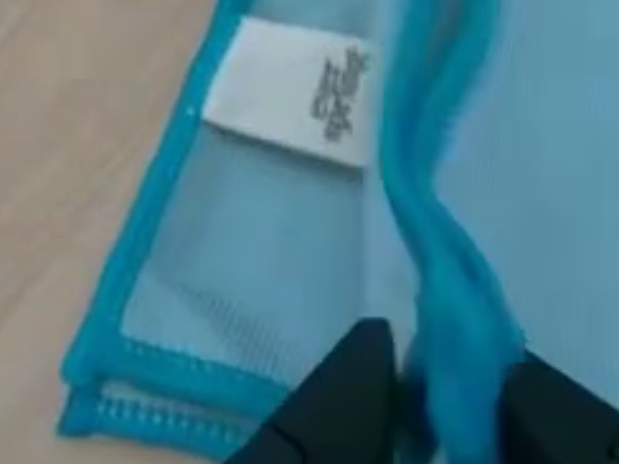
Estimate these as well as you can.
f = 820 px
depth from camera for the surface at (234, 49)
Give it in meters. 0.166 meters
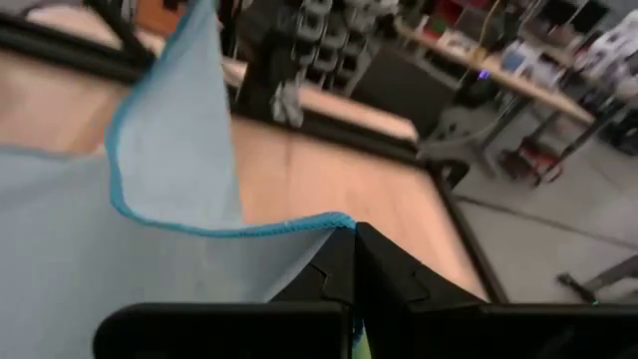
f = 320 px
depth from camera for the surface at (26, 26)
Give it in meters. 0.437 meters
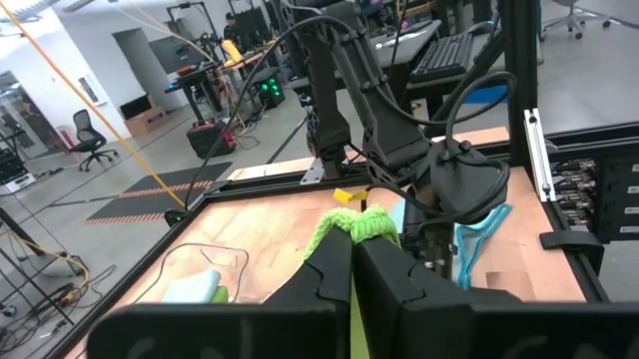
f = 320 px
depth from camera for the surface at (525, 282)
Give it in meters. 0.381 meters
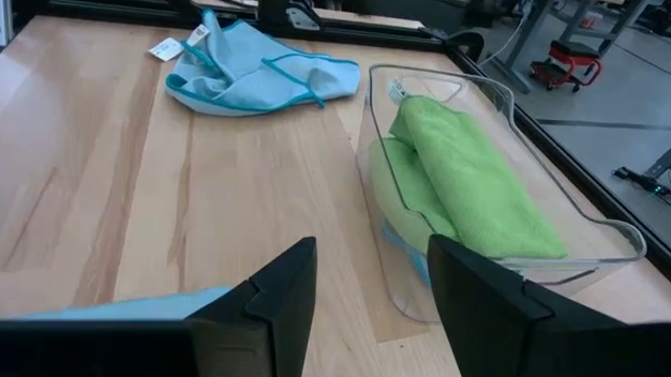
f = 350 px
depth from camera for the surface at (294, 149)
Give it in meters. 0.409 meters
